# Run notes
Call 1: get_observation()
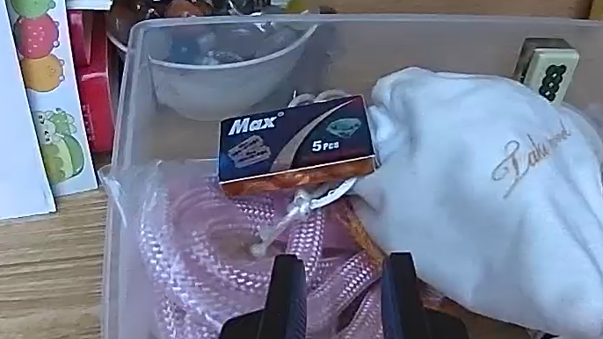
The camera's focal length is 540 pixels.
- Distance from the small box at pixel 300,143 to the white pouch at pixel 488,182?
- 5.6 centimetres.
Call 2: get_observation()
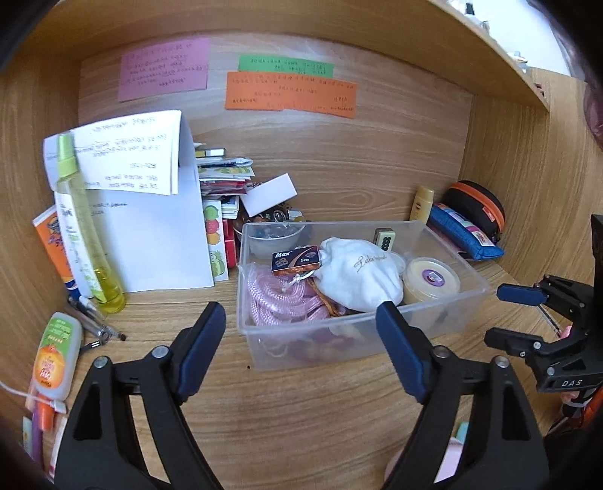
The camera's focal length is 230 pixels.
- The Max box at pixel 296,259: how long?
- 4.6 centimetres.
